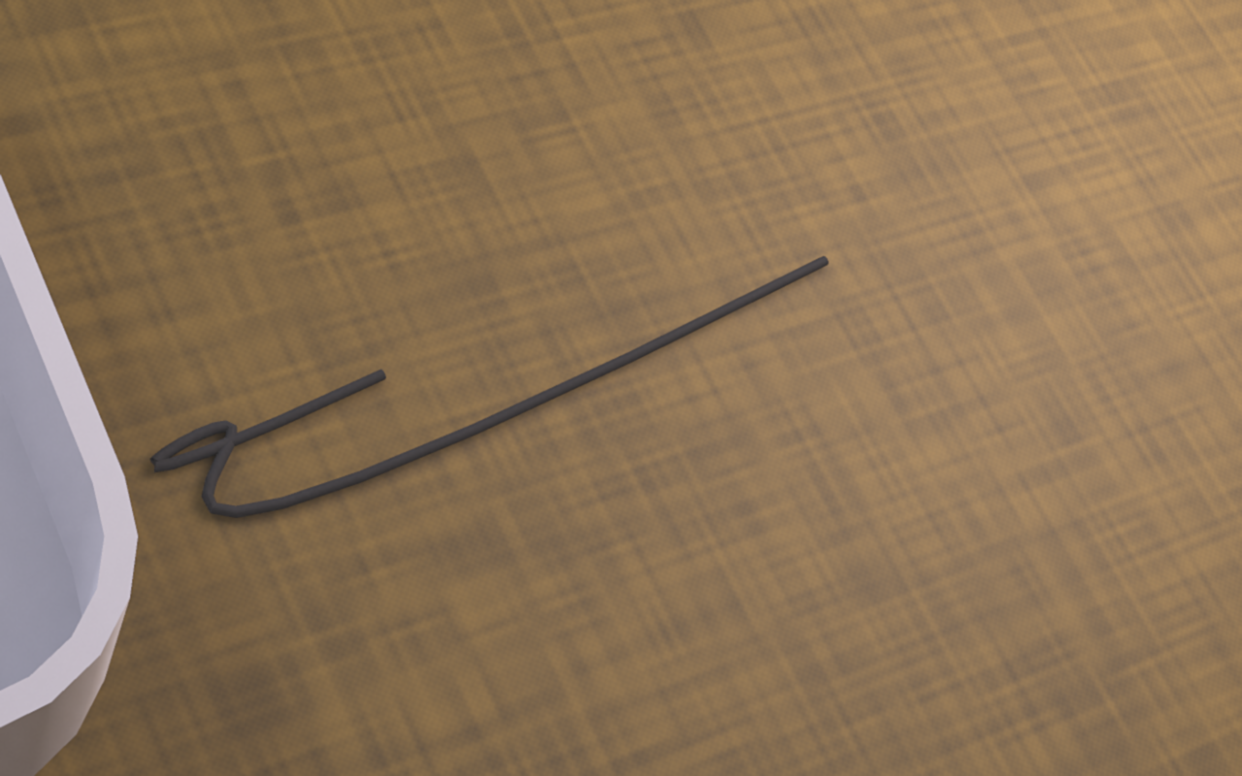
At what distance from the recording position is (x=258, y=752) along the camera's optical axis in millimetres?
584

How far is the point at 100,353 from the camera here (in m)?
0.625

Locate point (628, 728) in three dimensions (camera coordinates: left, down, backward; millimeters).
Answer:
(-2, 91, -618)

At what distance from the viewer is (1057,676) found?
668mm

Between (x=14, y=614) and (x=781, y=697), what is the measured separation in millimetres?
206

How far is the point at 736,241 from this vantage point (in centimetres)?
70.9

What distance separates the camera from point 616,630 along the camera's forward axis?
0.632m

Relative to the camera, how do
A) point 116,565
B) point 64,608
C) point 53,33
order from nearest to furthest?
point 116,565 → point 64,608 → point 53,33

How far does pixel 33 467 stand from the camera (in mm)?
598

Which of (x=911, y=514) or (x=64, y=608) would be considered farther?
(x=911, y=514)

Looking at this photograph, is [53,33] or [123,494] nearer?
[123,494]

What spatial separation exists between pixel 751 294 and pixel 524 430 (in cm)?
8.9

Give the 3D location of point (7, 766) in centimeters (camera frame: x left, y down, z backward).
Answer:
(14.3, 8.9, -54.3)

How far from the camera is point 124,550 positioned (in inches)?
21.44

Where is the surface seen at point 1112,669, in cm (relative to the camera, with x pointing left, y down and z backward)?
(-14.3, 8.2, -67.5)

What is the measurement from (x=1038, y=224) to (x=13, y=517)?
341 millimetres

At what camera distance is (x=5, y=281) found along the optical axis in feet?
1.886

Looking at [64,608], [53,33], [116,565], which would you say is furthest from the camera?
[53,33]

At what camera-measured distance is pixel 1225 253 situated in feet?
2.523

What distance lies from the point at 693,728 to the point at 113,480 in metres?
0.172

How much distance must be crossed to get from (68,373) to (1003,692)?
0.276 metres

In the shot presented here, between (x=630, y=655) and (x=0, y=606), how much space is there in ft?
0.544
